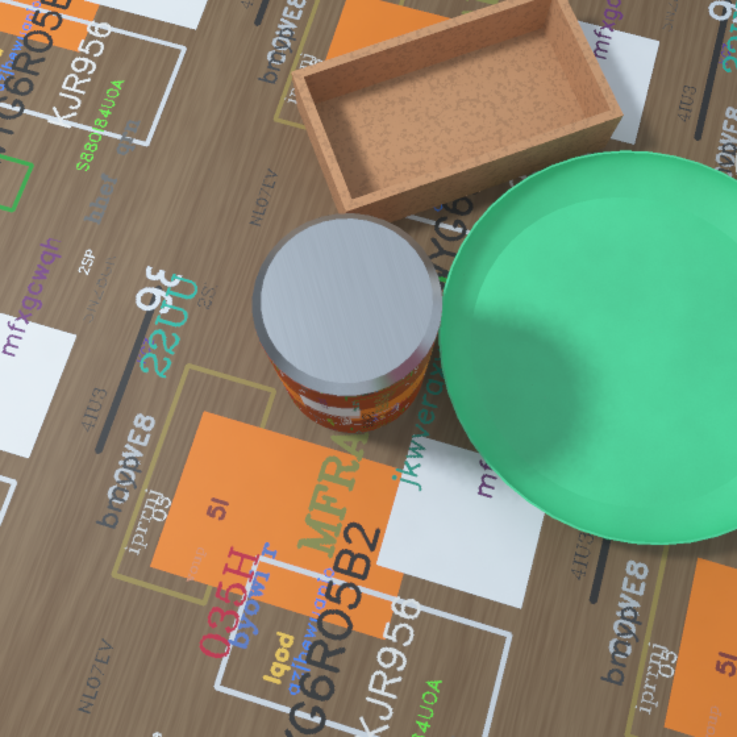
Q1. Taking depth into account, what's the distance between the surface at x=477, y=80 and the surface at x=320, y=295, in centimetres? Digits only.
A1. 20.6

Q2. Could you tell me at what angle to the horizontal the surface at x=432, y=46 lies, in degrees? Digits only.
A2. 90

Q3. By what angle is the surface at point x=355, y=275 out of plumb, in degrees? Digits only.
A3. 90

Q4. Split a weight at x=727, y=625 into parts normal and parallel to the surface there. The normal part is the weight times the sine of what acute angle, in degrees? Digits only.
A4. 90

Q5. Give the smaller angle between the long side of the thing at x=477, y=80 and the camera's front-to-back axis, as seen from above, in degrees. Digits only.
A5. 71

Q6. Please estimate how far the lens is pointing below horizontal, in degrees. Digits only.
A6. 77

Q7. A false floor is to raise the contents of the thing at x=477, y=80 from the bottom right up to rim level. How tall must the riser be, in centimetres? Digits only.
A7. 2.9

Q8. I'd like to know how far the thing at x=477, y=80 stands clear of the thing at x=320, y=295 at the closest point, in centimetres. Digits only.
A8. 3.3

